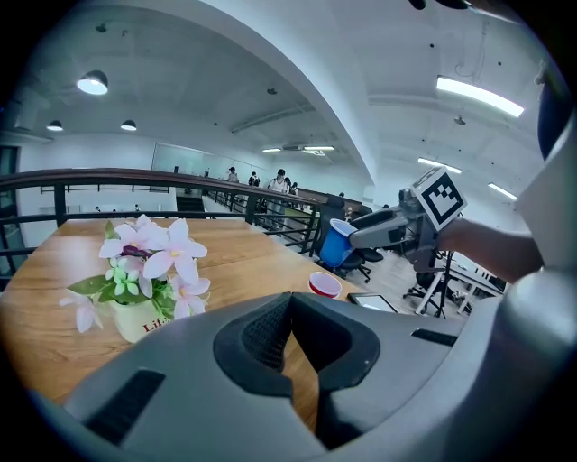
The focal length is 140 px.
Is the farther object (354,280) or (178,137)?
(178,137)

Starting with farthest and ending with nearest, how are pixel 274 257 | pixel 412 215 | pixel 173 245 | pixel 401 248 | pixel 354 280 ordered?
1. pixel 354 280
2. pixel 274 257
3. pixel 401 248
4. pixel 412 215
5. pixel 173 245

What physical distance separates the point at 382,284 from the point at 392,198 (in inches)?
144.62

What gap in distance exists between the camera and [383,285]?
6.675 feet

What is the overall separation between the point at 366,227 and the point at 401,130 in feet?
15.06

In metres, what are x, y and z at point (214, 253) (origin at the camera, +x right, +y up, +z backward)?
(-0.261, -0.084, -0.431)

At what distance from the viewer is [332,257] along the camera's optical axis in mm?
242

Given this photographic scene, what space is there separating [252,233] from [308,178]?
551.0 centimetres

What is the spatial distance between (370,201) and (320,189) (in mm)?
2071

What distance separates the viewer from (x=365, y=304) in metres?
0.35

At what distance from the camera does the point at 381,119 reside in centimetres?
254.2

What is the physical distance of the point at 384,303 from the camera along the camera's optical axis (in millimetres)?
364

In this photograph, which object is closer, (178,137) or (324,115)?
(324,115)

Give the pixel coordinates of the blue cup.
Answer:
(338, 244)

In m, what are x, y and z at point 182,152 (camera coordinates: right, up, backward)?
(-4.134, 2.959, -4.024)

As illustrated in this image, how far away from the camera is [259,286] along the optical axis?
34.5 centimetres

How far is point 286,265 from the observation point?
0.49 m

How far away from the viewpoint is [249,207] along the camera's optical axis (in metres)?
1.09
